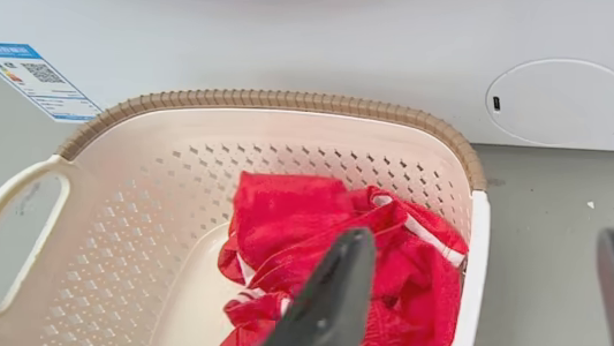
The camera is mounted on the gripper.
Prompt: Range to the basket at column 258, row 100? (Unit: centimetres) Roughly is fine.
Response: 44 cm.

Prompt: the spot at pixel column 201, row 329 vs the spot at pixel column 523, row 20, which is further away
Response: The spot at pixel column 201, row 329.

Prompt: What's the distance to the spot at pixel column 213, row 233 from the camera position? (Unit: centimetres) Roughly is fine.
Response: 57 cm.

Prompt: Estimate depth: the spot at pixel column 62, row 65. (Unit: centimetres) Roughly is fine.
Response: 59 cm.

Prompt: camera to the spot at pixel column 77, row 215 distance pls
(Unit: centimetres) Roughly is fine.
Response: 47 cm.

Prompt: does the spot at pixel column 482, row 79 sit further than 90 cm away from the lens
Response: No.

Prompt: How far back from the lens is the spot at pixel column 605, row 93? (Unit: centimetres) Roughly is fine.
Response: 40 cm.

